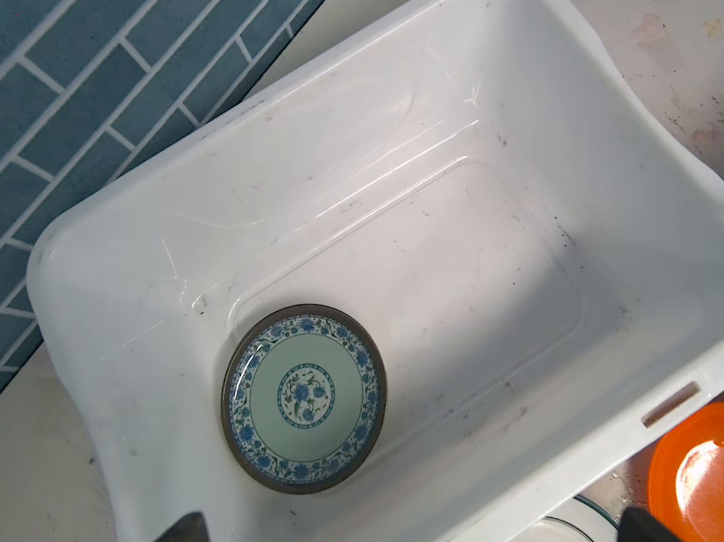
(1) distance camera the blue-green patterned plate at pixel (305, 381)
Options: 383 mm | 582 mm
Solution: 383 mm
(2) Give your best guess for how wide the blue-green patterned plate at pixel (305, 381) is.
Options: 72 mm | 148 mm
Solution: 148 mm
